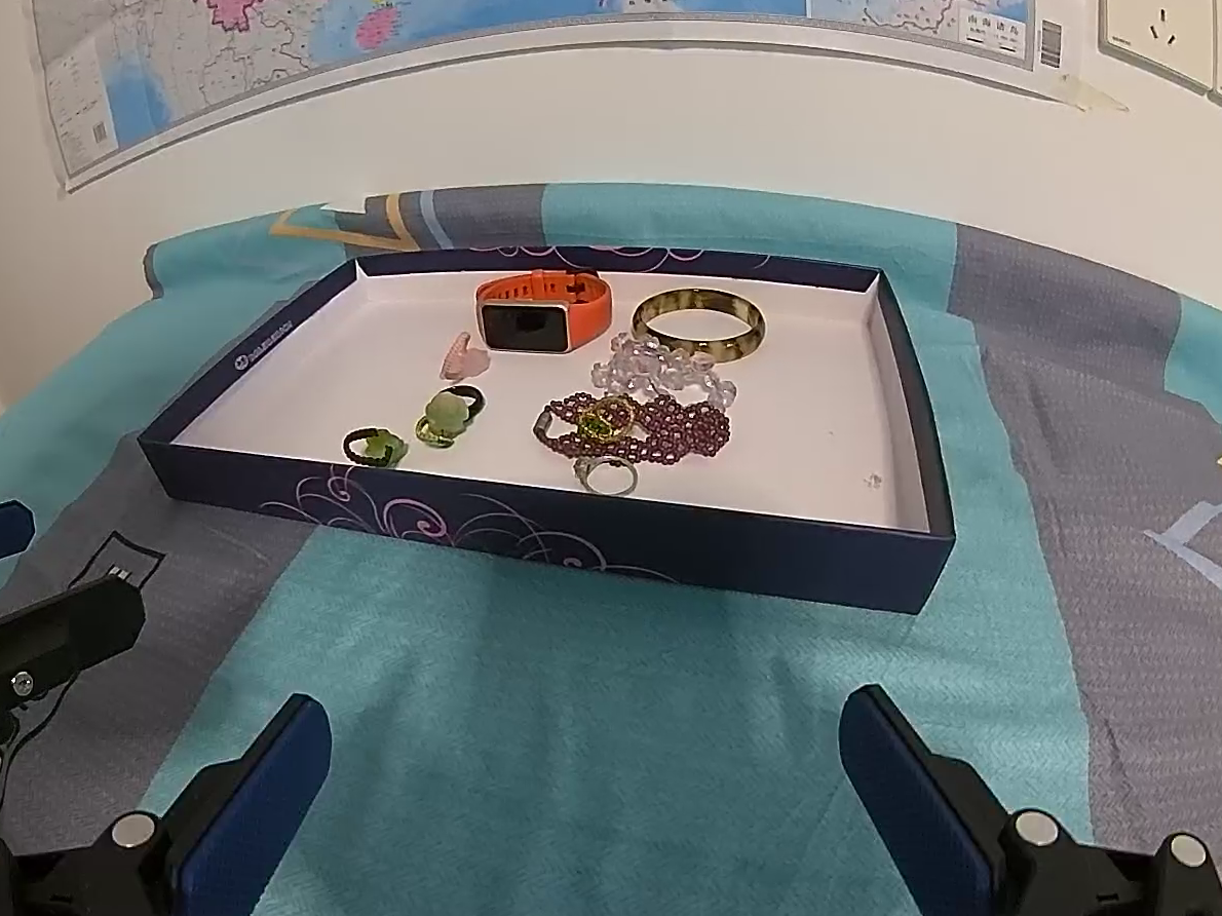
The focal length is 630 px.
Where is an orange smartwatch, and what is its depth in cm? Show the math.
Position in the image: (535, 311)
Edges: (478, 311), (611, 311)
Apparent span = 611 - 478 = 133 px
Physical span ≈ 6.2 cm
Depth = focal length · physical span / apparent span = 630 · 6.2 / 133 = 29.4 cm
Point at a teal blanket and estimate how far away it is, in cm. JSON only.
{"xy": [586, 890], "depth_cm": 12.1}
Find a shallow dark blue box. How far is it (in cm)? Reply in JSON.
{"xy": [883, 566], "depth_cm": 15.3}
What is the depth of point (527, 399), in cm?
25.5
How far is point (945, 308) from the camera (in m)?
0.314
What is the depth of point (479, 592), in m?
0.185
